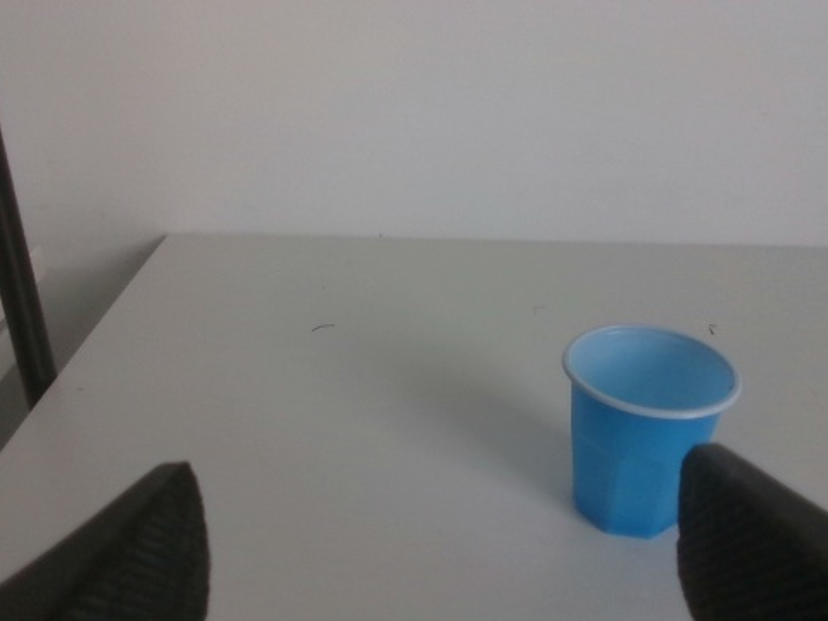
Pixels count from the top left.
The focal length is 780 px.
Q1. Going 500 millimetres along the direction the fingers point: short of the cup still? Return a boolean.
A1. False

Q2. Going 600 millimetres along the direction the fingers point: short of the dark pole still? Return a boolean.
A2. False

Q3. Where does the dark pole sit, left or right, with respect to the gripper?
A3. Left.

